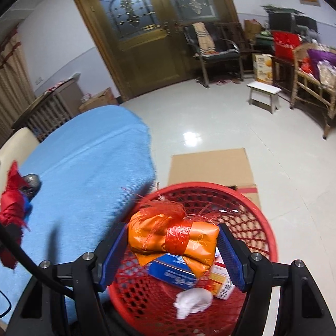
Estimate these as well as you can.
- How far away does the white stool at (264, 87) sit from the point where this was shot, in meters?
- 1.144m
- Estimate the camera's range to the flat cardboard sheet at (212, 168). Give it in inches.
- 16.4in
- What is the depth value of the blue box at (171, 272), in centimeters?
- 22.2cm
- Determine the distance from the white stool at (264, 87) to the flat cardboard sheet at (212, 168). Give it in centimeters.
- 131.2cm
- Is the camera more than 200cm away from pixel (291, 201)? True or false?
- false
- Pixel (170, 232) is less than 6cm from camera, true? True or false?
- false
